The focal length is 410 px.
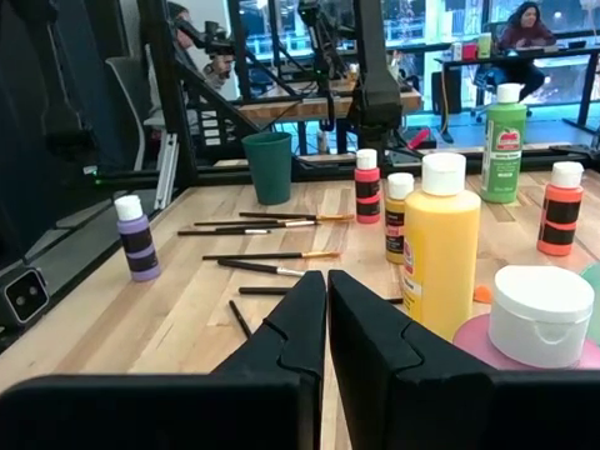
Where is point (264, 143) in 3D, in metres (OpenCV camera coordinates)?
(-0.054, -0.125, 0.620)

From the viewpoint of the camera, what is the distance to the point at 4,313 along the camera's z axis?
1.277ft

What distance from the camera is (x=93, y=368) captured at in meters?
0.350

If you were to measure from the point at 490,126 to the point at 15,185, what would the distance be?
2.595 metres

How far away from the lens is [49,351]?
0.375 meters

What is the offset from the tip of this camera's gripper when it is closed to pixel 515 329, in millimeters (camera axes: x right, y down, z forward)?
(56, 13, 14)

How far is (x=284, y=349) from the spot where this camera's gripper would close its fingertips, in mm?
46

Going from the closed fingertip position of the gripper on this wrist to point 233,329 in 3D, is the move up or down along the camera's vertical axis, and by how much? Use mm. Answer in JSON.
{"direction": "down", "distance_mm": 80}

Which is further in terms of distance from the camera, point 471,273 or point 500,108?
point 500,108

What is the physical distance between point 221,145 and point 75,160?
30.0cm

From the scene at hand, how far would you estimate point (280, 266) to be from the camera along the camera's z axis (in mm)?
486

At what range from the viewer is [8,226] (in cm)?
228.0

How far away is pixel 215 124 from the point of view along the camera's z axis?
0.873 meters

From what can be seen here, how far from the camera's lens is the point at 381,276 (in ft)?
1.461

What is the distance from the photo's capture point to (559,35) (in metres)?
3.596

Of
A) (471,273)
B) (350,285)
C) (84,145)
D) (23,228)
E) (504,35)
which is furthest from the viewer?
(504,35)

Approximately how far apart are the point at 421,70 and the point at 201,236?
3.713 m

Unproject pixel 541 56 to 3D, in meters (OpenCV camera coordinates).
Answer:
(2.083, -1.448, 3.496)

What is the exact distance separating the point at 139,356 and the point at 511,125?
530mm

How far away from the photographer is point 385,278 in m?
0.442

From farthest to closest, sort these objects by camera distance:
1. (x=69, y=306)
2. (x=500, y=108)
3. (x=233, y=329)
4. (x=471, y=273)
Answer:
(x=500, y=108)
(x=69, y=306)
(x=233, y=329)
(x=471, y=273)

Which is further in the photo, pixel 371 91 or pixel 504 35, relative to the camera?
pixel 504 35

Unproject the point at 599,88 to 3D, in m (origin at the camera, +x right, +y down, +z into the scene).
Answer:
(2.763, -1.263, 3.750)

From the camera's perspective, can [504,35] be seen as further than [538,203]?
Yes

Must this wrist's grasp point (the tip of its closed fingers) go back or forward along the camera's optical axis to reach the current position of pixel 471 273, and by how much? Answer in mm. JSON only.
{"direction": "forward", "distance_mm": 174}

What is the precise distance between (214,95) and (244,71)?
134.7cm

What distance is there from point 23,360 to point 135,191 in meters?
0.517
